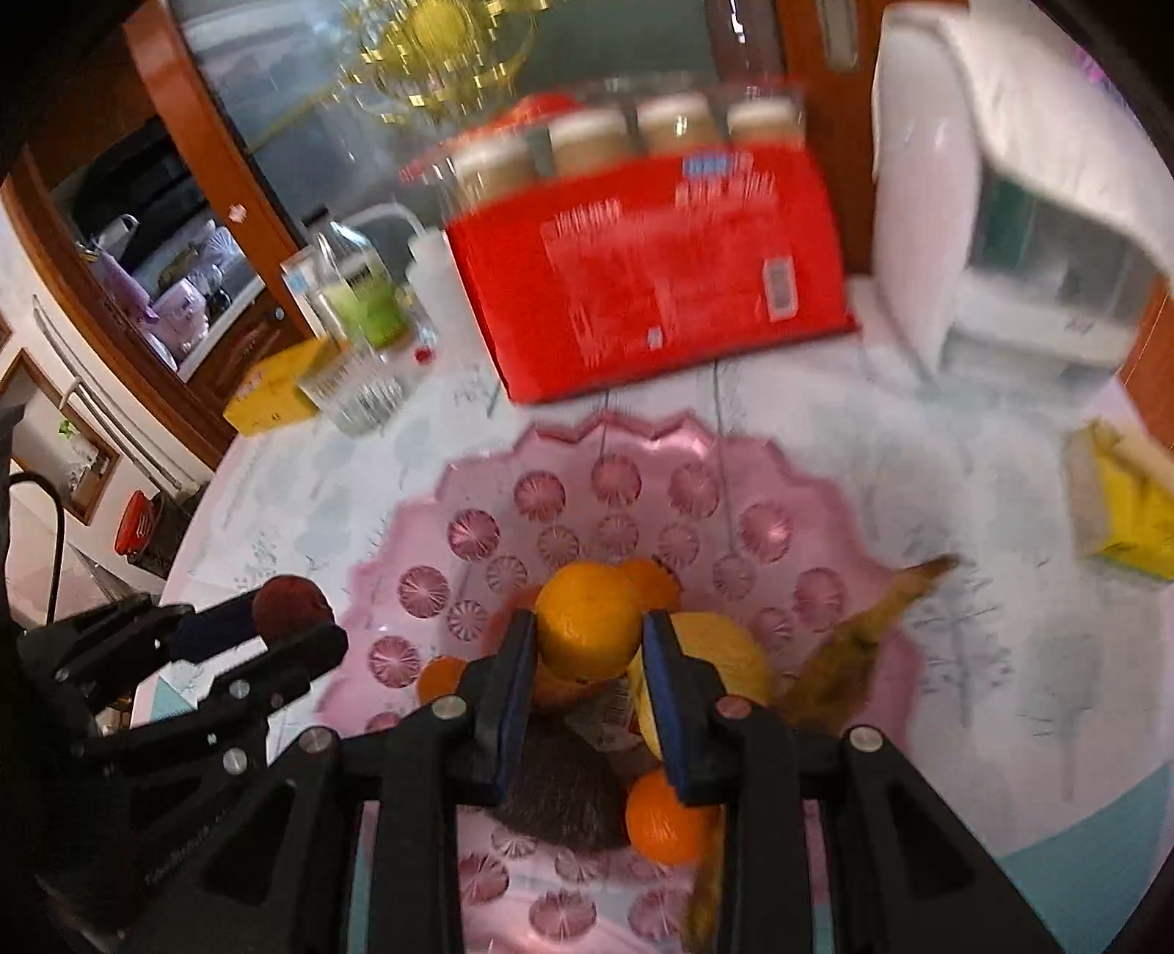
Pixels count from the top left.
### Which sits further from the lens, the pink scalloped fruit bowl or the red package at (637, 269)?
The red package.

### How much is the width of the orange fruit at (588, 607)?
1.1 inches.

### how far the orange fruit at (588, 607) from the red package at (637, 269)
9.4 inches.

